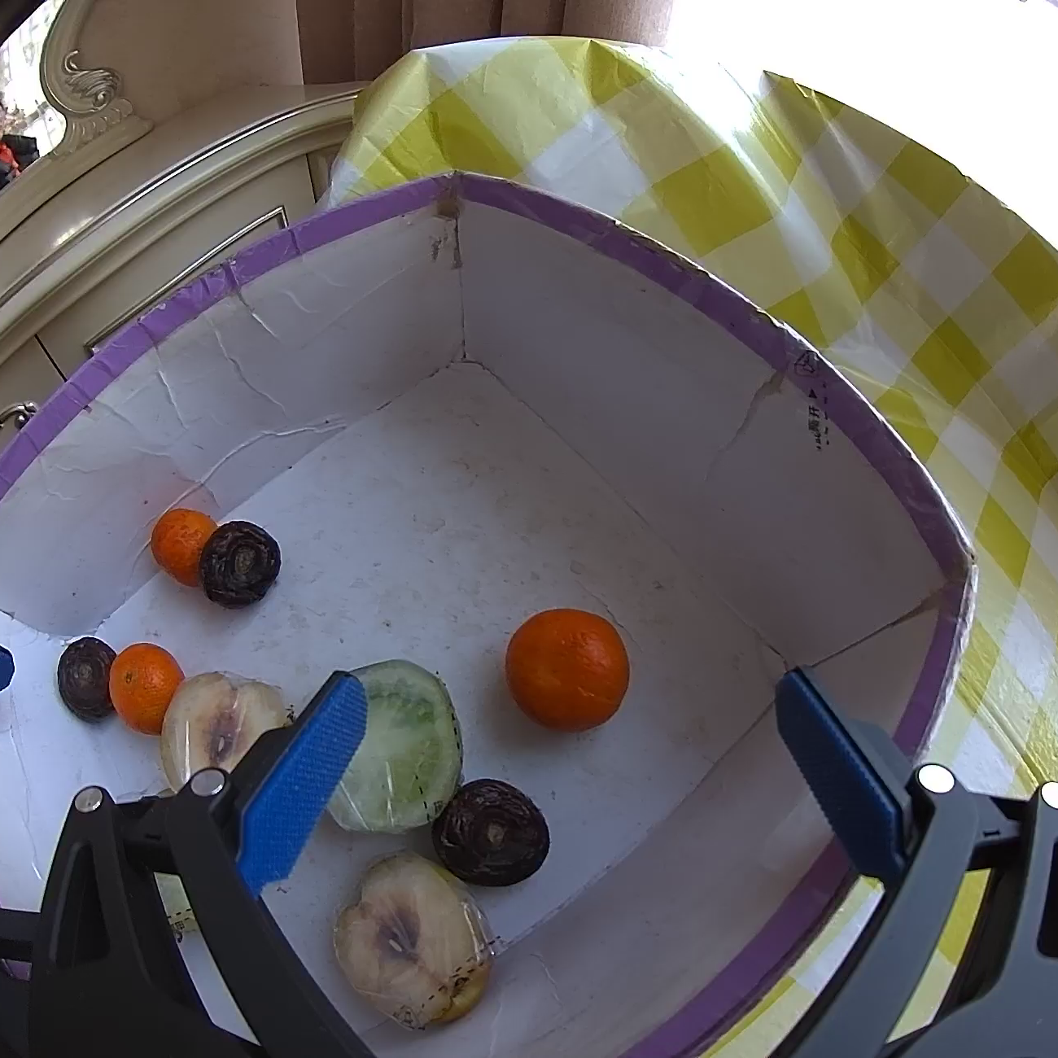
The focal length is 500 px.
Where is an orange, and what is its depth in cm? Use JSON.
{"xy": [567, 659], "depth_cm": 16.4}
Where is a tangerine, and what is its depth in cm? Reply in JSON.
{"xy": [178, 538], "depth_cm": 17.3}
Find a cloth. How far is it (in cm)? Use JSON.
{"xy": [644, 126], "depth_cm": 19.9}
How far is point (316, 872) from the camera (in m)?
0.151
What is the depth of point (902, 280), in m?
0.296
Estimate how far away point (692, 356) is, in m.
0.164
